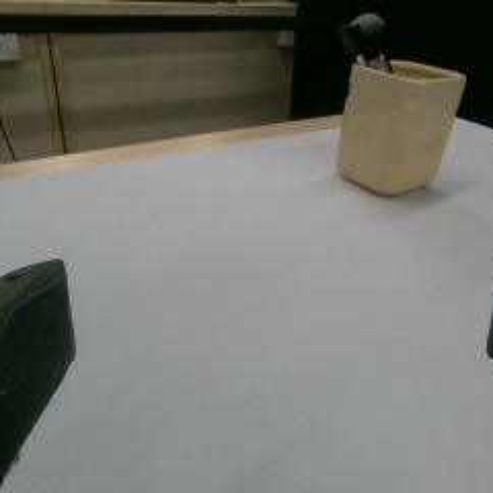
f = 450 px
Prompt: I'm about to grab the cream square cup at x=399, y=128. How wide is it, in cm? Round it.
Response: A grasp on the cream square cup at x=399, y=128 requires a jaw opening of about 10 centimetres.

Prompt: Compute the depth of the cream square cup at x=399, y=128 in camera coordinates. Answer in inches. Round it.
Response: The cream square cup at x=399, y=128 has a depth from the camera of 15 inches.

